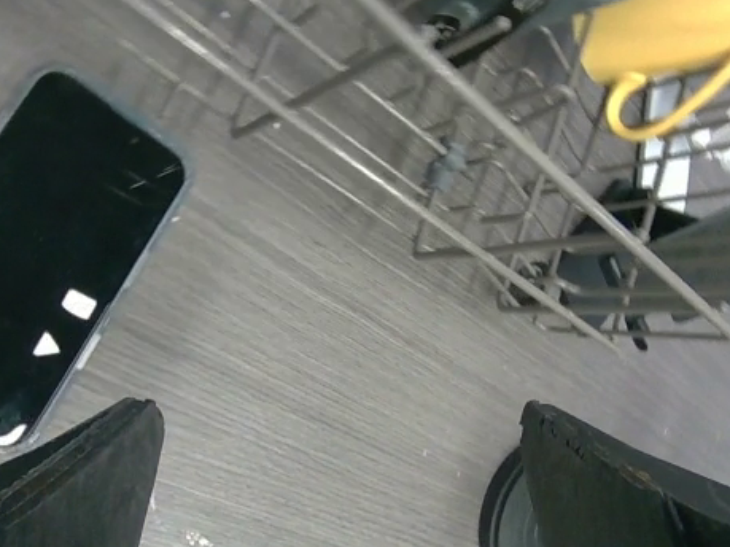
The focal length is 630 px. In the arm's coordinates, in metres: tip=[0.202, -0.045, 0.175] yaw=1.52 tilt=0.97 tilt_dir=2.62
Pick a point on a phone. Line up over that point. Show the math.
Phone: at (59, 204)
Going straight down, the gripper lands at: (141, 365)
Offset right in the picture ≈ -0.036 m
Offset up in the picture ≈ 0.068 m
Picture right, in the arm's axes = (cos(yaw), sin(yaw)) = (cos(1.52), sin(1.52)) = (0.051, 0.999)
Picture up, in the arm's axes = (-sin(yaw), cos(yaw)) = (-0.999, 0.051)
Move = offset right × picture right + offset up × picture up = -0.036 × (0.051, 0.999) + 0.068 × (-0.999, 0.051) = (-0.070, -0.032) m
Goal = tip + move = (0.202, -0.045) + (-0.070, -0.032) = (0.132, -0.077) m
Distance to move = √((-0.070)² + (-0.032)²) = 0.077 m
Lined up already (within 0.02 m)? 0.077 ≥ 0.02, so no
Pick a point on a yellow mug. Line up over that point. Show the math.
Yellow mug: at (710, 11)
Going straight down, the gripper lands at: (141, 365)
Offset right in the picture ≈ 0.250 m
Offset up in the picture ≈ 0.177 m
Picture right, in the arm's axes = (cos(yaw), sin(yaw)) = (cos(1.52), sin(1.52)) = (0.051, 0.999)
Picture up, in the arm's axes = (-sin(yaw), cos(yaw)) = (-0.999, 0.051)
Move = offset right × picture right + offset up × picture up = 0.250 × (0.051, 0.999) + 0.177 × (-0.999, 0.051) = (-0.164, 0.259) m
Goal = tip + move = (0.202, -0.045) + (-0.164, 0.259) = (0.038, 0.214) m
Distance to move = √((-0.164)² + 0.259²) = 0.307 m
Lined up already (within 0.02 m)? 0.307 ≥ 0.02, so no
